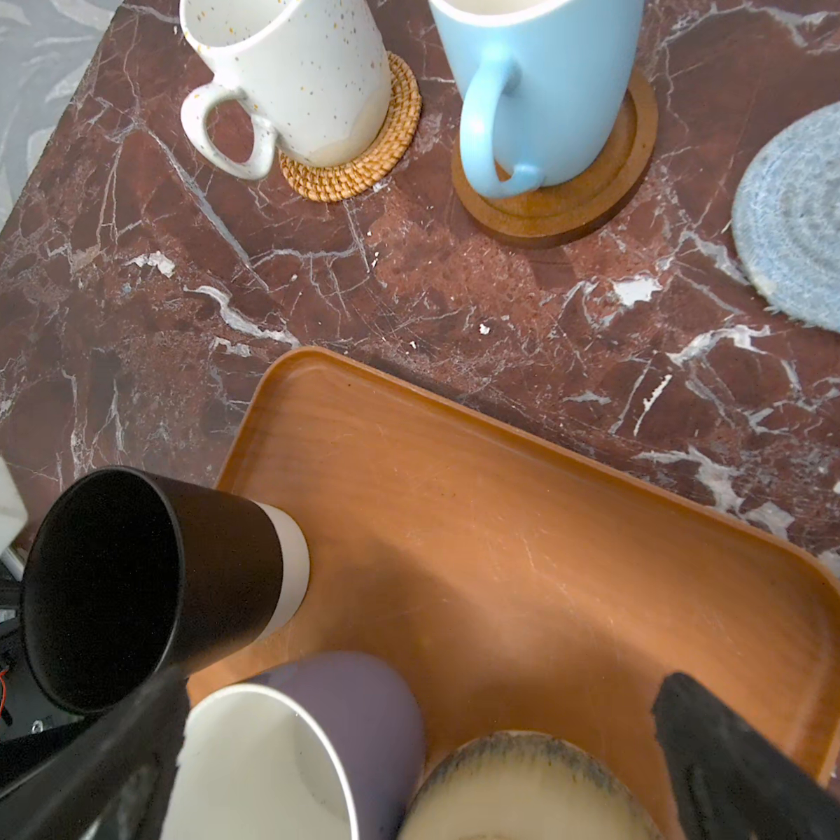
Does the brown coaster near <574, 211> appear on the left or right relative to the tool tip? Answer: right
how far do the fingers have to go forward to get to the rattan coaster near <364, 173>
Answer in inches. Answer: 11.1 inches more.
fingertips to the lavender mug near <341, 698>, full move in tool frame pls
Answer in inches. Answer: Move 1.0 inches to the left, 3.4 inches down and 2.3 inches forward.
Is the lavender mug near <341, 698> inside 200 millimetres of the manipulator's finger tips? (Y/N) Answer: Y.
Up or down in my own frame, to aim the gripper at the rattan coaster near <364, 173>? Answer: The gripper should go up.
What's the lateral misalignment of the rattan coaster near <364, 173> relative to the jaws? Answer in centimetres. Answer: It's 2.8 centimetres to the left.
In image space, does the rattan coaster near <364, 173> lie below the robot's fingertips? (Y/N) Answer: N.
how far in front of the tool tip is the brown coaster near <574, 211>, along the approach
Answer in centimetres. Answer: About 20.5 centimetres, forward only.
